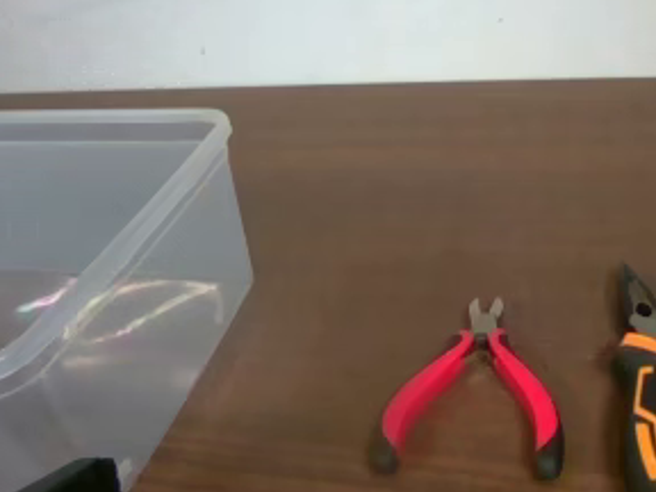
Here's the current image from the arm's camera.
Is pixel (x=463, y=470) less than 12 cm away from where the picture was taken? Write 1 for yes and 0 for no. 0
